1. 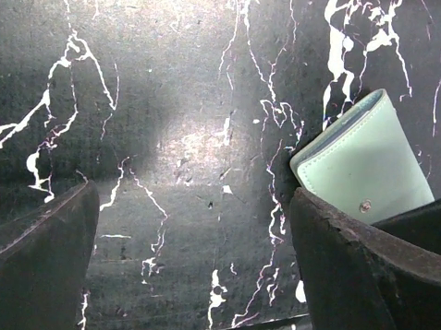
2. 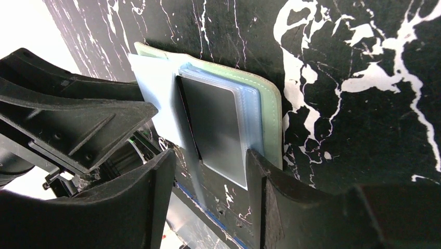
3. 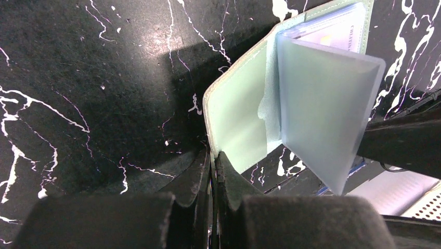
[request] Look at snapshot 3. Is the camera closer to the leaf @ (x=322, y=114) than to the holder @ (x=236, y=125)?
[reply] Yep.
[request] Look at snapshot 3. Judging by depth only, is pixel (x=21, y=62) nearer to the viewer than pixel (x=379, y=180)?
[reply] Yep.
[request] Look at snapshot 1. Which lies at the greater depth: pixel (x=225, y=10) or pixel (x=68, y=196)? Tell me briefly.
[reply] For pixel (x=225, y=10) versus pixel (x=68, y=196), the deeper object is pixel (x=225, y=10).
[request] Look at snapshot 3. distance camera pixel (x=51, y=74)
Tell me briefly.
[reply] The distance from the camera to pixel (x=51, y=74) is 10.1 cm.
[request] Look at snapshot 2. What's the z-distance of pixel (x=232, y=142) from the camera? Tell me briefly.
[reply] The range from the camera to pixel (x=232, y=142) is 15.7 cm.
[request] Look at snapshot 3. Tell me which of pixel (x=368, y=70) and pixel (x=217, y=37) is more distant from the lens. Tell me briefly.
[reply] Of pixel (x=368, y=70) and pixel (x=217, y=37), the more distant from the viewpoint is pixel (x=217, y=37).
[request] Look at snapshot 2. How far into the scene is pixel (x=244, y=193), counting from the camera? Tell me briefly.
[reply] The range from the camera to pixel (x=244, y=193) is 20.9 cm.
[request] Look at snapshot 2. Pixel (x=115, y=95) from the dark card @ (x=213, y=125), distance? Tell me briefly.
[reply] From pixel (x=115, y=95) to the dark card @ (x=213, y=125) it is 11.5 cm.
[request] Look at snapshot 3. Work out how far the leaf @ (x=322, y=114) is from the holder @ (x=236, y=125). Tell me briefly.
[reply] The distance of the leaf @ (x=322, y=114) from the holder @ (x=236, y=125) is about 5.5 cm.
